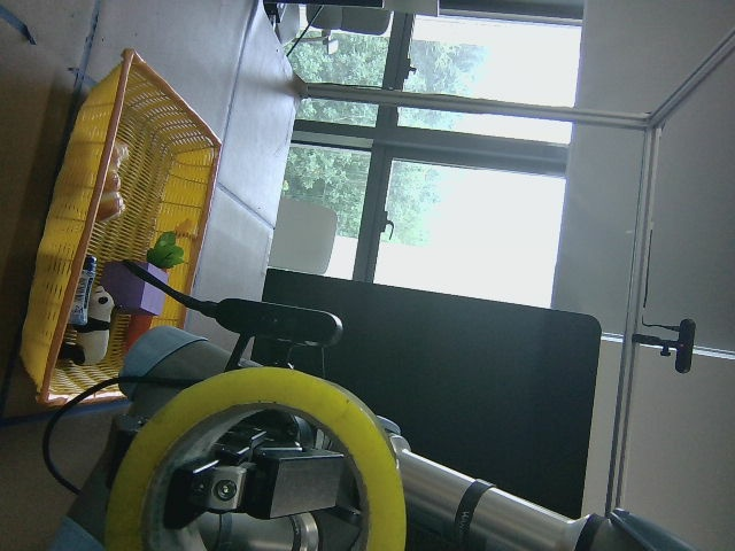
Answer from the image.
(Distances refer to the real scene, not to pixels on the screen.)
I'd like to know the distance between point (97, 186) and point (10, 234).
They're about 9.7 cm apart.
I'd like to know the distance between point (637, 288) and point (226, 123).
They're about 98.0 cm apart.
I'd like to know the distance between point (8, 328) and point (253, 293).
They're about 76.7 cm apart.
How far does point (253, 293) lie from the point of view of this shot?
I'd say 132.1 cm.
